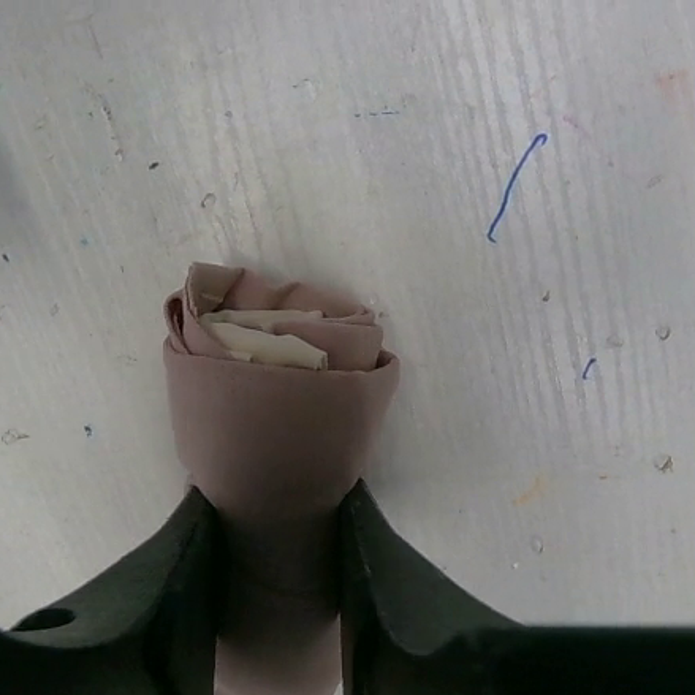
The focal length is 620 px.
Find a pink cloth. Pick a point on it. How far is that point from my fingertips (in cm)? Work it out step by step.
Where the fingertips would meet: at (289, 487), depth ≈ 14.8 cm
Pink cloth: at (273, 439), depth ≈ 11.5 cm
Forward = object depth − fingertip depth = 11.5 − 14.8 = -3.3 cm
Right of the fingertips ≈ -0.1 cm
Down from the fingertips ≈ -1.4 cm
Distance = √(forward² + right² + down²) = √((-3.3)² + (-0.1)² + (-1.4)²) = 3.6 cm
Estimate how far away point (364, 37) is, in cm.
12.1
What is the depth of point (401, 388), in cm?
14.2
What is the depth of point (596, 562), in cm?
15.3
